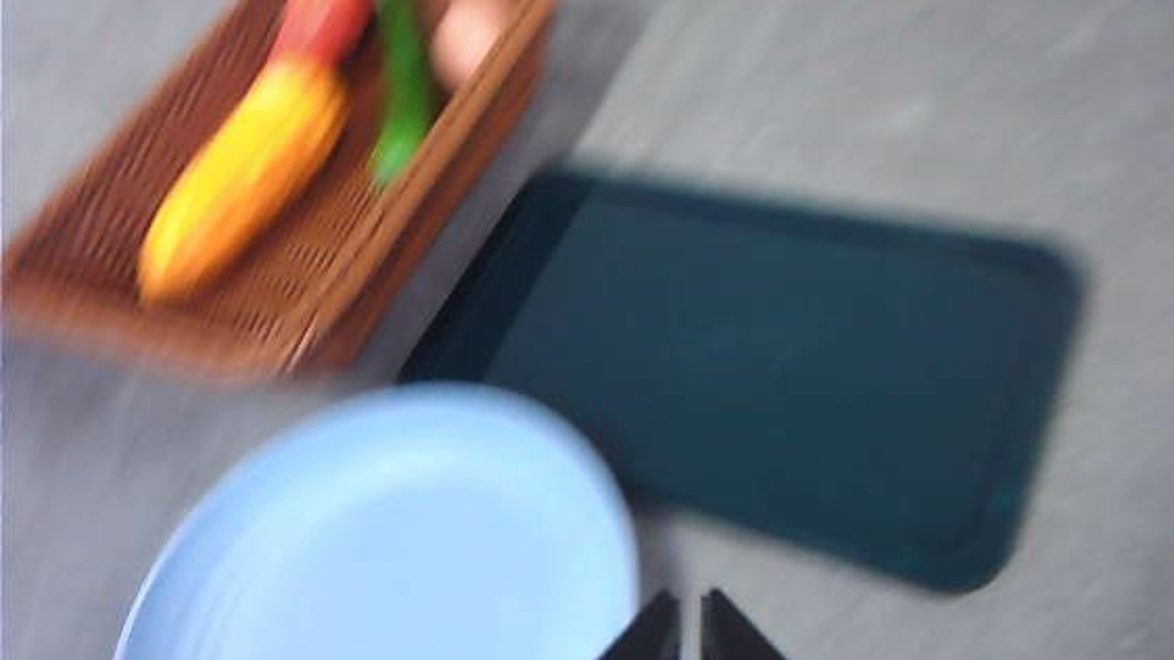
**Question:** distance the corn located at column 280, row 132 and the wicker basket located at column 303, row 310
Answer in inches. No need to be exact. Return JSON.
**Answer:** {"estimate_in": 6}

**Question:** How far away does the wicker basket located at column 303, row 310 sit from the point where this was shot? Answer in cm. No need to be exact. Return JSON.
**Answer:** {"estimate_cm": 38}

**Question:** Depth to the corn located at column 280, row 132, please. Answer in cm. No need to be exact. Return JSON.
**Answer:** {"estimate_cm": 49}

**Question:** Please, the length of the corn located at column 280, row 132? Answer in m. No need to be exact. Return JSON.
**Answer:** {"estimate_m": 0.16}

